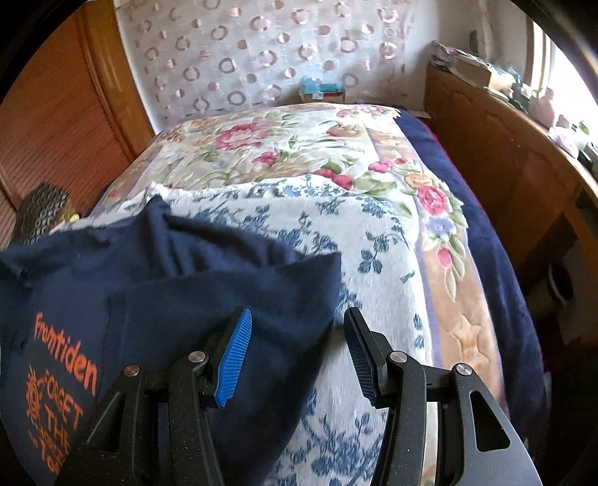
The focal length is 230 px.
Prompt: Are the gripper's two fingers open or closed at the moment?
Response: The two fingers are open, with a wide gap between them.

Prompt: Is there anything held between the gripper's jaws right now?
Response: No, nothing is gripped

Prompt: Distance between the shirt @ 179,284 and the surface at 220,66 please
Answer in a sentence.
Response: The 3D distance between the shirt @ 179,284 and the surface at 220,66 comes to 188.9 centimeters.

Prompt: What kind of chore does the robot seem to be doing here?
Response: Folding laundry on a bed

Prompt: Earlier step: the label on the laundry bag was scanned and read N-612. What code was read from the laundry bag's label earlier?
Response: The laundry bag's label read N-612.

